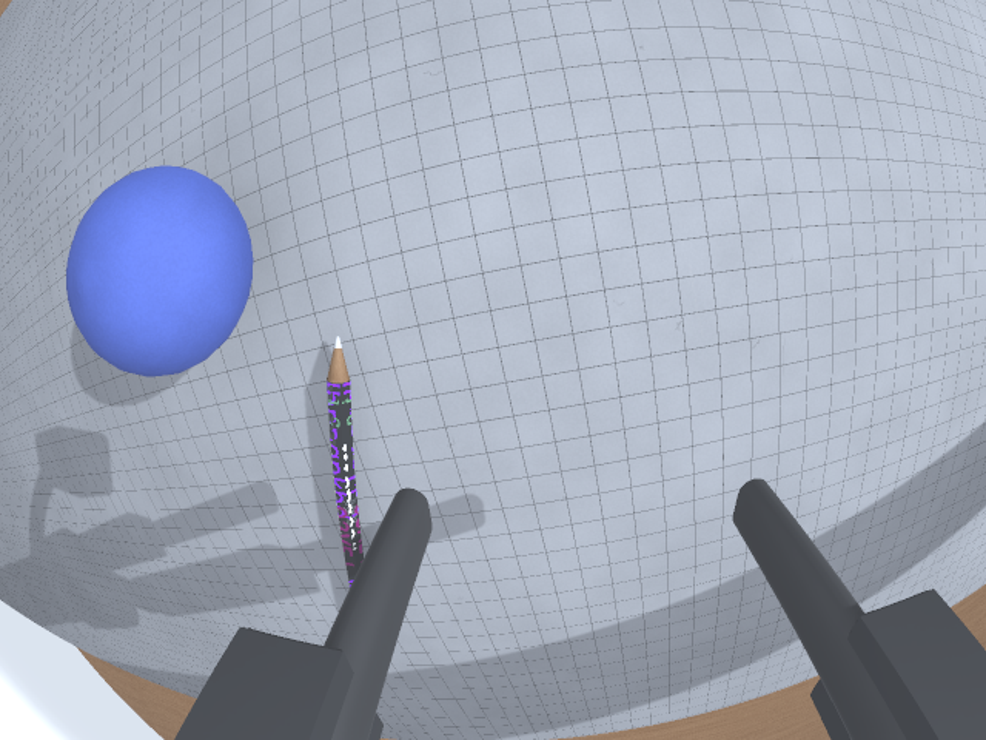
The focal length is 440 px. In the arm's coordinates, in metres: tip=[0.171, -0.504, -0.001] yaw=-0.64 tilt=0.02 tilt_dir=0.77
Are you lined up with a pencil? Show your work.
Pencil: pixel (344, 460)
Where the gripper would land: (574, 432)
Error right in the picture: about -0.077 m
Error up in the picture: about -0.007 m
Picture right, in the arm's axes = (cos(yaw), sin(yaw)) = (cos(-0.64), sin(-0.64)) = (0.802, -0.597)
Picture up, in the arm's axes = (-sin(yaw), cos(yaw)) = (0.597, 0.802)
Move = error right * picture right + error up * picture up = -0.077 * (0.802, -0.597) + (-0.007) * (0.597, 0.802) = (-0.066, 0.040) m
Target = tip + move = (0.171, -0.504) + (-0.066, 0.040) = (0.105, -0.464) m
Distance to move = sqrt((-0.066)^2 + 0.040^2) = 0.077 m
Lined up (within 0.02 m)? 0.077 >= 0.02, so no
